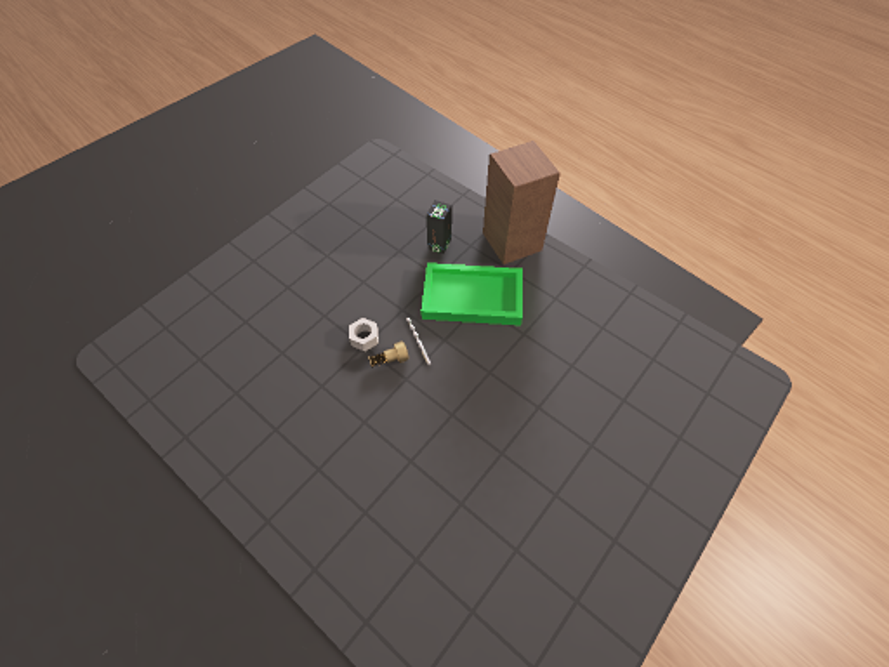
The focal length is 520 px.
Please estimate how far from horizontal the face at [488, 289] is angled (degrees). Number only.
0

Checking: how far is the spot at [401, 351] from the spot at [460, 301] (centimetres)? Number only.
9

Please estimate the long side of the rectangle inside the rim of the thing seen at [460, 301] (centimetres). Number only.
9

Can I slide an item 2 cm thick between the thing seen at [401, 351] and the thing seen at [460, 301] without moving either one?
yep

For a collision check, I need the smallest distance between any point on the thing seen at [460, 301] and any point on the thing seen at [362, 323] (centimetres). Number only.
4

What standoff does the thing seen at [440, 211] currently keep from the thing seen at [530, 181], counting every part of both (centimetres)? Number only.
4

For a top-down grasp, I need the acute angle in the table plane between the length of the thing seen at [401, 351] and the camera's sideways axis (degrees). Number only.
21

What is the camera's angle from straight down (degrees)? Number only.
32

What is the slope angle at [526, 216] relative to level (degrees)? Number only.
90

